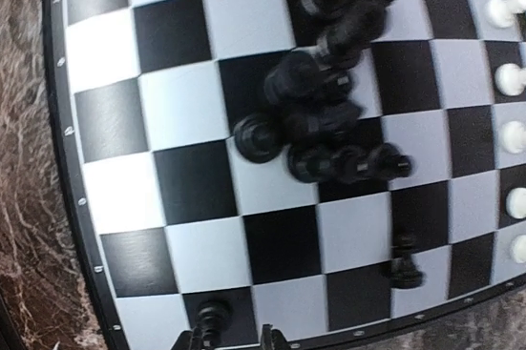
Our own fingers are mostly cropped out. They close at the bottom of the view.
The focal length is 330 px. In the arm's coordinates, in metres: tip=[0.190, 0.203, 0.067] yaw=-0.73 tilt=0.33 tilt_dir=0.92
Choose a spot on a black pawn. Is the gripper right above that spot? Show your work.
Black pawn: at (259, 134)
Going straight down, the gripper lands at: (233, 287)
Gap right in the image ~ 0.010 m
Gap up in the image ~ 0.064 m
Image right, in the arm's axes = (cos(yaw), sin(yaw)) = (cos(-0.73), sin(-0.73)) = (0.745, -0.667)
Image up, in the arm's axes = (-sin(yaw), cos(yaw)) = (0.667, 0.745)
Move = gap right * image right + gap up * image up = 0.010 * (0.745, -0.667) + 0.064 * (0.667, 0.745) = (0.050, 0.041) m
Goal = tip + move = (0.190, 0.203) + (0.050, 0.041) = (0.240, 0.244) m
Distance to move = sqrt(0.050**2 + 0.041**2) = 0.065 m
Lined up (within 0.02 m)? 0.065 >= 0.02, so no
